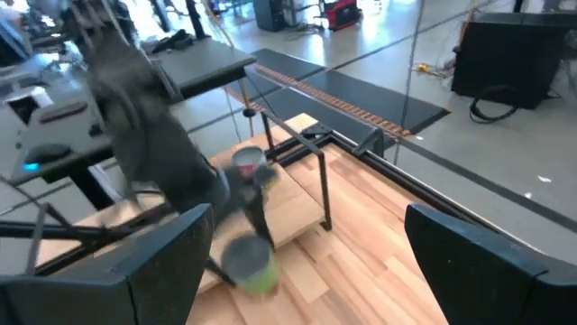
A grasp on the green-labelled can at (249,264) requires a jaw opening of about 0.057 m.
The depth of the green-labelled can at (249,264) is 0.346 m.
